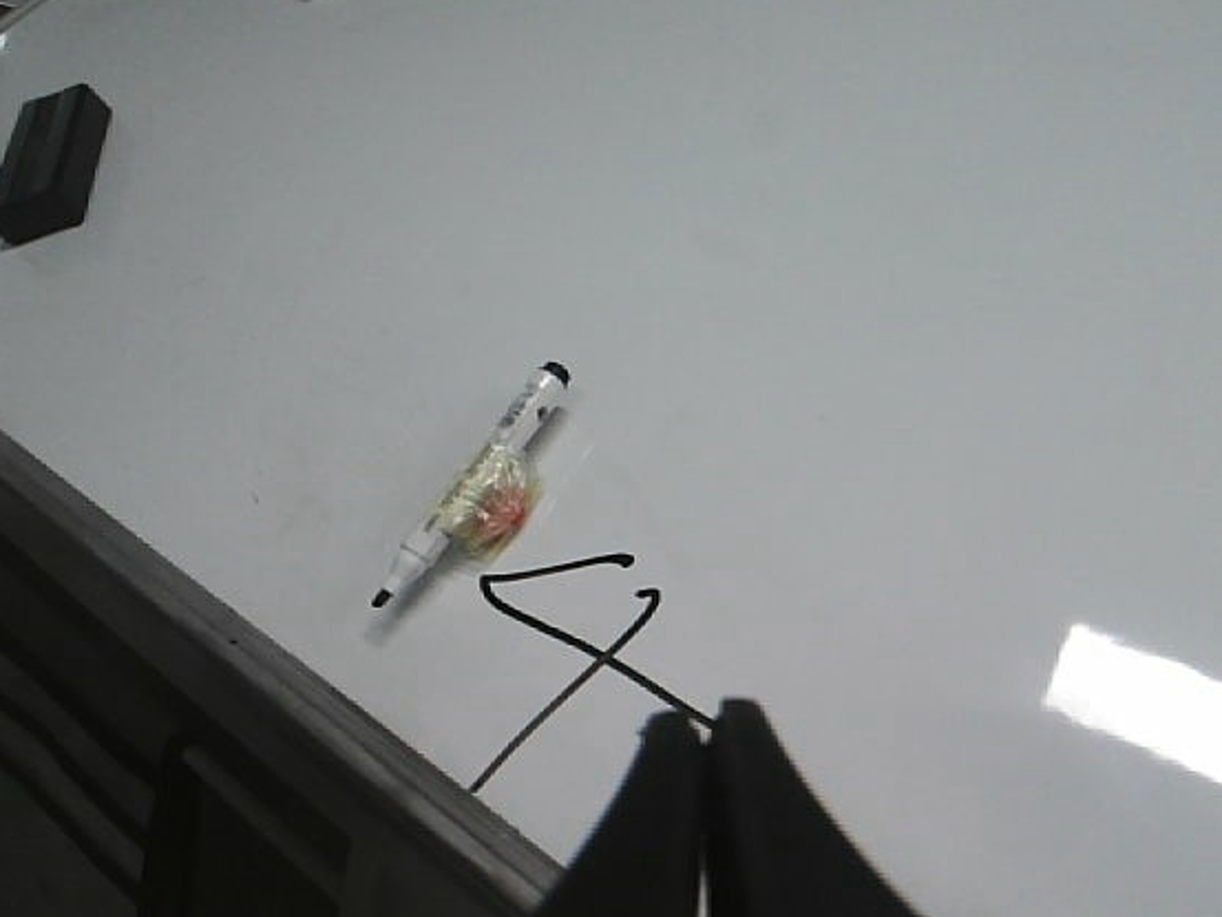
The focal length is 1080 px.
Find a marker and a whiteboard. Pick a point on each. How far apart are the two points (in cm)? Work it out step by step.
Marker: at (482, 511), depth ≈ 46.0 cm
Whiteboard: at (973, 317), depth ≈ 46.5 cm
Gap in the image plane ≈ 22.6 cm
Depth gap = 46.5 − 46.0 = 0.5 cm
Distance = √(gap in the image plane² + depth gap²) = √(22.6² + 0.5²) = 22.6 cm
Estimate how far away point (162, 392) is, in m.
0.567
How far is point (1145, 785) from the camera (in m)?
0.344
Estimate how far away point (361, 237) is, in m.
0.601
